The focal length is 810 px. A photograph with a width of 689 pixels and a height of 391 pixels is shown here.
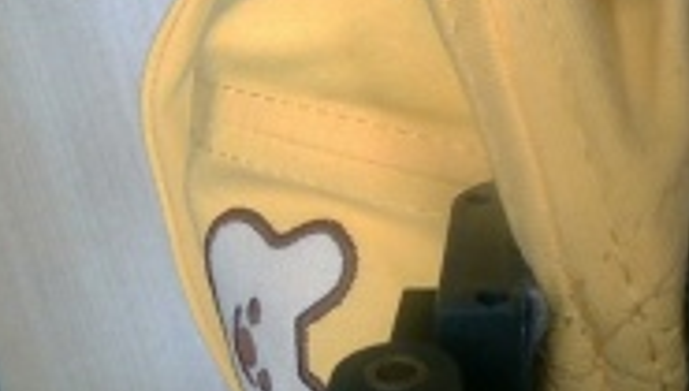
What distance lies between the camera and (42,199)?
33.1 centimetres

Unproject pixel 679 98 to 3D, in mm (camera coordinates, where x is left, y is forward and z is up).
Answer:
(-37, 86, 11)

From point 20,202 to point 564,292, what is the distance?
288 mm

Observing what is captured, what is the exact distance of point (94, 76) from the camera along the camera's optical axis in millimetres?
327

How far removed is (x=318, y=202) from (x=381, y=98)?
19 mm

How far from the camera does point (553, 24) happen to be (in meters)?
0.080

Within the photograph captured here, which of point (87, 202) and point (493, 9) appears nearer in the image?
point (493, 9)

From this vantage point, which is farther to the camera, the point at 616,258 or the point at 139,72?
the point at 139,72

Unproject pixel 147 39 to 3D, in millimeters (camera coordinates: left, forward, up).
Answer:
(72, 324, 59)

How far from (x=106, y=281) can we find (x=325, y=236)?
0.710 ft

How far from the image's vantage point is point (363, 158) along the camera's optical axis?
12.8cm

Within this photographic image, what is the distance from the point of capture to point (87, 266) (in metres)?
0.327

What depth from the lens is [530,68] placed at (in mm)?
81

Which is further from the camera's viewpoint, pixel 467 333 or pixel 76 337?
pixel 76 337

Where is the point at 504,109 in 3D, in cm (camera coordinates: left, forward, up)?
(-1.7, 8.2, 0.9)

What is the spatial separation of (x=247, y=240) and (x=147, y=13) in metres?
0.206

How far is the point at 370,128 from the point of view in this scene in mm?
127

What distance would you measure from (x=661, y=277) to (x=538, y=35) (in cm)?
2.8

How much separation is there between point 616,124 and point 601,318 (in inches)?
0.80

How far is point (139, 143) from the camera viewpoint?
32.4cm

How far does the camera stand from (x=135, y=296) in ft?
1.063
